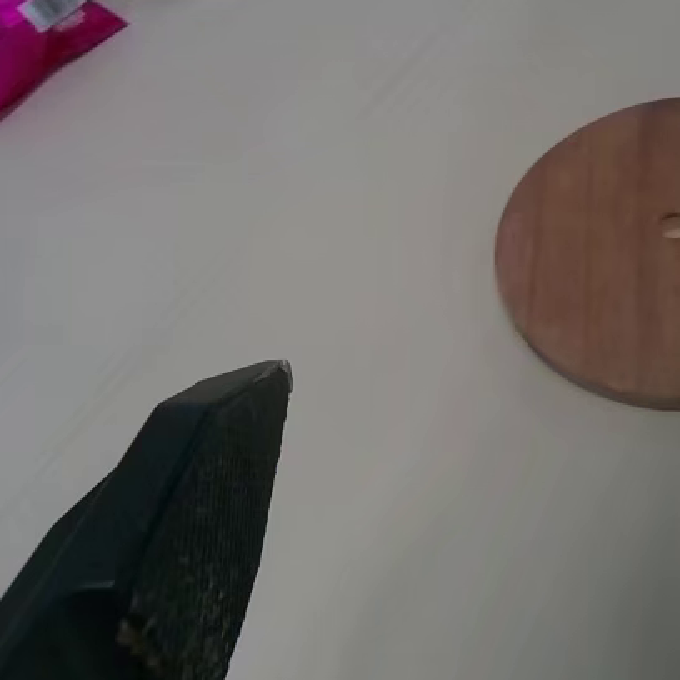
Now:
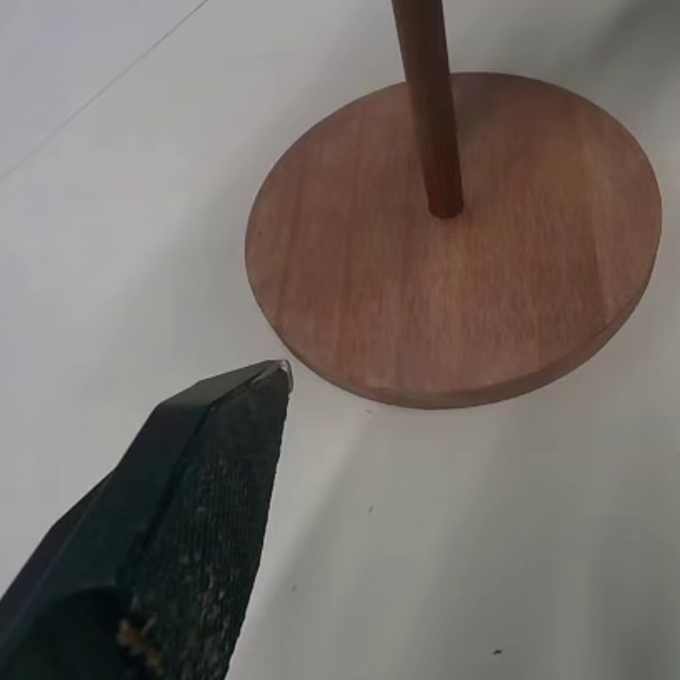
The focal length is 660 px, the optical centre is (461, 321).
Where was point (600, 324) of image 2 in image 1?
out of view
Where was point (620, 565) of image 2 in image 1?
out of view
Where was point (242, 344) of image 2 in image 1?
[495, 346]
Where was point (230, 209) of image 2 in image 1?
[476, 226]
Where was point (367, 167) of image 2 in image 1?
[599, 190]
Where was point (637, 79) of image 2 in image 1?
out of view
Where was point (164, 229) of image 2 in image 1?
[421, 244]
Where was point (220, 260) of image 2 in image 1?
[471, 272]
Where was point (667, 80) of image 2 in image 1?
out of view
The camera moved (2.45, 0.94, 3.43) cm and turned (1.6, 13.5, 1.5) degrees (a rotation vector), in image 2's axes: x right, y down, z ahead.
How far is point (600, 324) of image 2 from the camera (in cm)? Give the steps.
In image 1: out of view, so can't triangulate
Estimated depth ≈ 19.0 cm
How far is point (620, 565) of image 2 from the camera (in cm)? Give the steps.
In image 1: out of view, so can't triangulate
Estimated depth ≈ 15.9 cm
